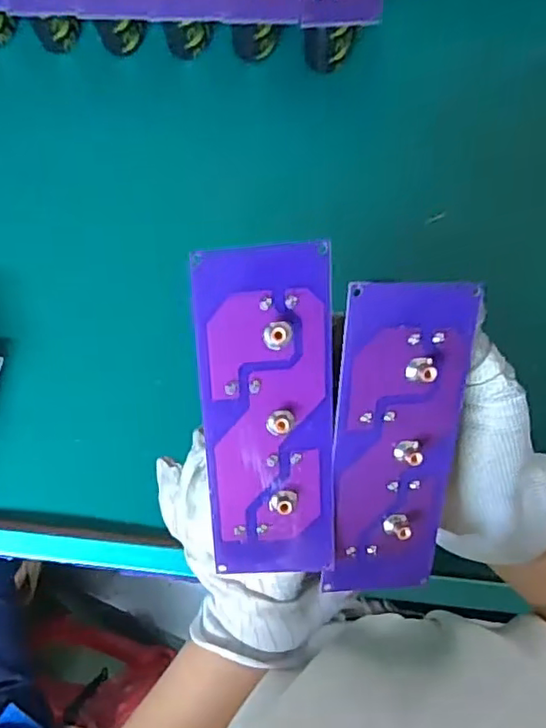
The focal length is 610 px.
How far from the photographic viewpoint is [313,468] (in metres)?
0.260

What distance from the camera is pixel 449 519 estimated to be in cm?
31.1

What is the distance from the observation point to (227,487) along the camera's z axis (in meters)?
0.260

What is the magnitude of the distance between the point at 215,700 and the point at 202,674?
0.017 meters

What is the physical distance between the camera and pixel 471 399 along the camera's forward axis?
286 millimetres

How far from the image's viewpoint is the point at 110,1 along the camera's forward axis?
0.519m

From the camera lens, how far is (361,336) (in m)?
0.252

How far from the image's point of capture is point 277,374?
25.7cm

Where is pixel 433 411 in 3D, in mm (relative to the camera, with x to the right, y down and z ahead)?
(65, 26, 265)

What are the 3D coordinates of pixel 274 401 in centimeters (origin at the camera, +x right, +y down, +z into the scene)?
(-0.1, 2.1, 25.7)

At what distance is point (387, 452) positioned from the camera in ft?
0.869

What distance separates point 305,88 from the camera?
54.7 centimetres

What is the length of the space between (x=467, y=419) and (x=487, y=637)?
0.109 m

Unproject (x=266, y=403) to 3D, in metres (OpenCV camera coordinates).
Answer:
(-0.004, 0.022, 0.257)
